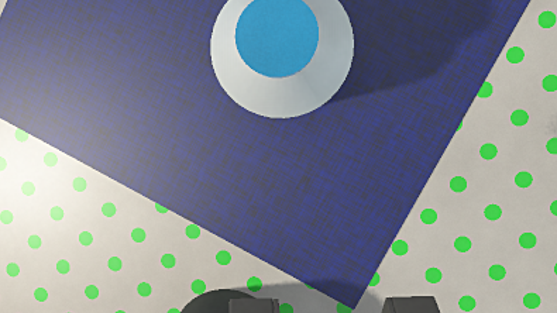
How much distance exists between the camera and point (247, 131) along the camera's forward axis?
366 mm

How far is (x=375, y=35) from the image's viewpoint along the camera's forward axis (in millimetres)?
357

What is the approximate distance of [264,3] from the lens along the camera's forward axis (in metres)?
0.203

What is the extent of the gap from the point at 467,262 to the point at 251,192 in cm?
14.0

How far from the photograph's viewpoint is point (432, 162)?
1.194ft

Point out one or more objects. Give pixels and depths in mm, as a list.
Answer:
- bottle [282,45]: 204 mm

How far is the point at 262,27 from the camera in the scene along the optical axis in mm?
204

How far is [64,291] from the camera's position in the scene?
383mm

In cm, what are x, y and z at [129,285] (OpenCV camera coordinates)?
(-10.2, 8.8, 38.1)

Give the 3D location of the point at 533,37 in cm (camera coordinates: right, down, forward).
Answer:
(15.0, -7.1, 35.6)

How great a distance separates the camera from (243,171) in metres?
0.369

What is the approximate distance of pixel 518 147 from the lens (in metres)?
0.363

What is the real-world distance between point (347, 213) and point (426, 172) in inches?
2.14

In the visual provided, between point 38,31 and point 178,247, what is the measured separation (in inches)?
6.81
